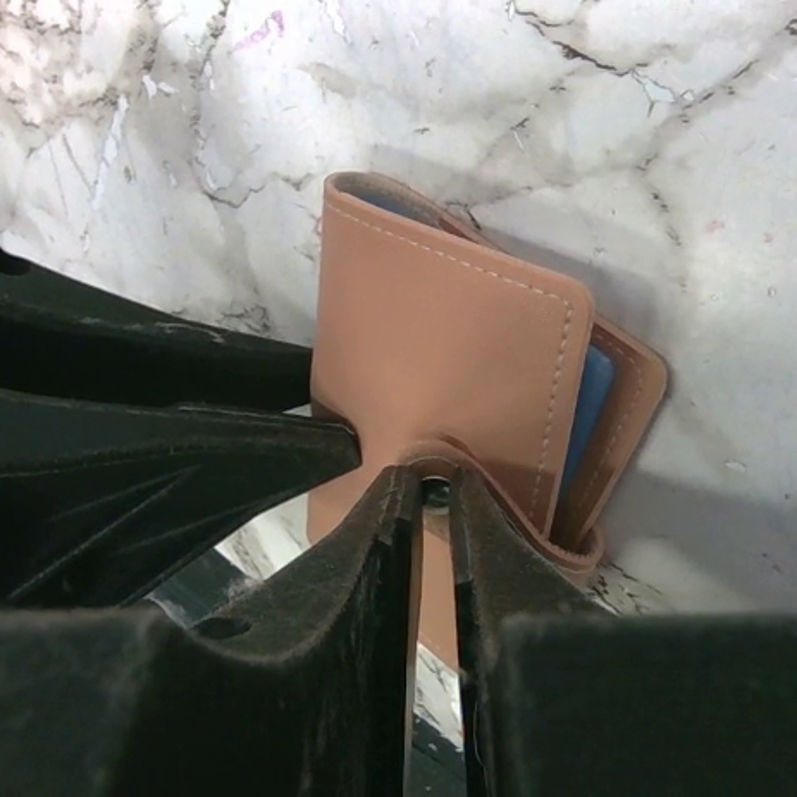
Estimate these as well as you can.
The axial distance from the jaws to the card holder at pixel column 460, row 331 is 0.7 inches.
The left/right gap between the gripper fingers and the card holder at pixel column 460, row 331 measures 0.2 inches right.
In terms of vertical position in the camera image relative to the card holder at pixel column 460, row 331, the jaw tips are further down.
